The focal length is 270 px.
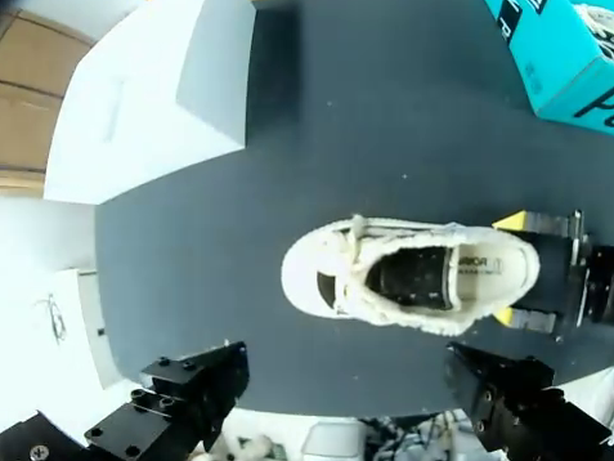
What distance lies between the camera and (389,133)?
292mm

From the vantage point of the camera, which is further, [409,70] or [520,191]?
[409,70]

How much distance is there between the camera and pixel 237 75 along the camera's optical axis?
1.045ft

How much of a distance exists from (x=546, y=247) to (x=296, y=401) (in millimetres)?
373

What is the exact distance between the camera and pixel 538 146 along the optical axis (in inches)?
9.27

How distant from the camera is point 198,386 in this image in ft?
0.224

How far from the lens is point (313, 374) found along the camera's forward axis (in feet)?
0.992

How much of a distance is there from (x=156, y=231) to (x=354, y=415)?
15.32 inches

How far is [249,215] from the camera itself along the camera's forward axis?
335mm

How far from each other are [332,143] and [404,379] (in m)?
0.292

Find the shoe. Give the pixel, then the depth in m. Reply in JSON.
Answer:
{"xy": [408, 274], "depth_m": 0.213}

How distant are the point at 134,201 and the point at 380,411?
0.494 meters

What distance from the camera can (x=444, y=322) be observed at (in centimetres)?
18.7

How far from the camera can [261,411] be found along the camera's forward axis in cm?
32.2

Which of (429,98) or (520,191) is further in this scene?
(429,98)

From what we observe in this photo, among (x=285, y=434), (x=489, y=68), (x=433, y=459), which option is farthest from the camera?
(x=285, y=434)

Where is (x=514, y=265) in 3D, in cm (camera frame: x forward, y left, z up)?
(21.5, -20.7, -3.2)

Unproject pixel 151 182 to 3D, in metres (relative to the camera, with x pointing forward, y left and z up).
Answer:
(0.391, 0.258, 0.083)
